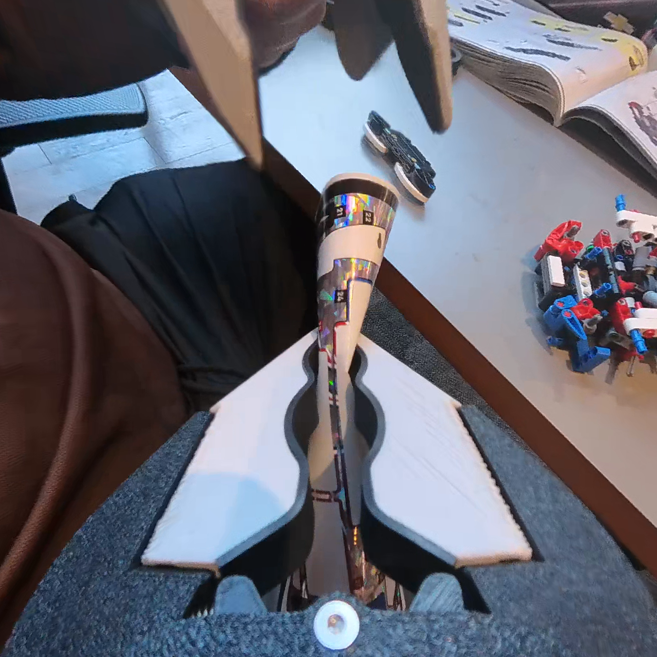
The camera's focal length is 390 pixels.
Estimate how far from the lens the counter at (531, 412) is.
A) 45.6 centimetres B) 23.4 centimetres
B) 23.4 centimetres
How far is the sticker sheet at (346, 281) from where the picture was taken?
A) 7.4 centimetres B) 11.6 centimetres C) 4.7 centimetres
B) 11.6 centimetres
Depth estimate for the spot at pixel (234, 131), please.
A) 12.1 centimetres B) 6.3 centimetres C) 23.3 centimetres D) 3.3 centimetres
A) 12.1 centimetres
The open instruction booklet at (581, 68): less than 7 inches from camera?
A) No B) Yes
A) No
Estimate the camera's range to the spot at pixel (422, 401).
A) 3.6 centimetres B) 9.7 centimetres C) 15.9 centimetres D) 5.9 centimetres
B) 9.7 centimetres
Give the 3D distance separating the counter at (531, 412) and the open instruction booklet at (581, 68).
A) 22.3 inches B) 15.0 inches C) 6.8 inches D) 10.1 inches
B) 15.0 inches
